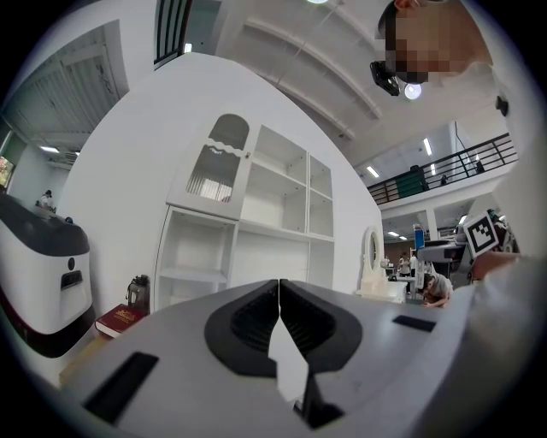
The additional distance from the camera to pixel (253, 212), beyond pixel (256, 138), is 190 mm.
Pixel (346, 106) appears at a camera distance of 3542 mm.
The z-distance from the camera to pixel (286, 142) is 836 mm.
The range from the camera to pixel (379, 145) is 3589 mm.
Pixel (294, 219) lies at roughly 837 mm from the camera.
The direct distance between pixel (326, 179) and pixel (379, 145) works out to 4798 mm.
